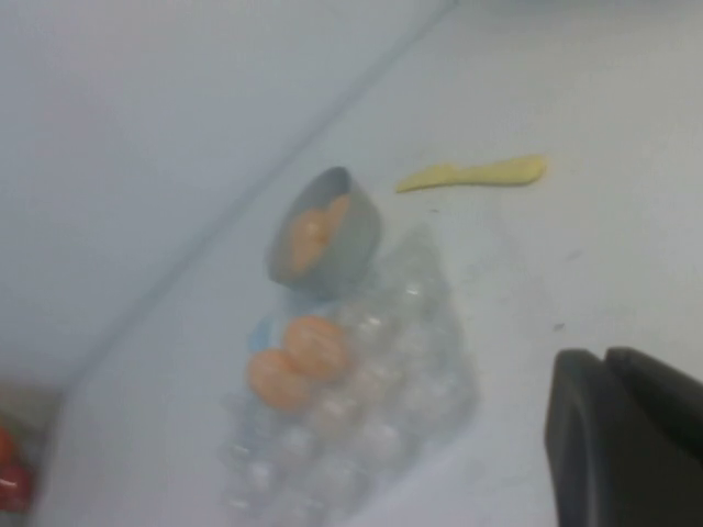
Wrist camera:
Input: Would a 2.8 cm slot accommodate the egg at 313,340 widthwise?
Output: no
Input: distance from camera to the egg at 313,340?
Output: roughly 19.3 in
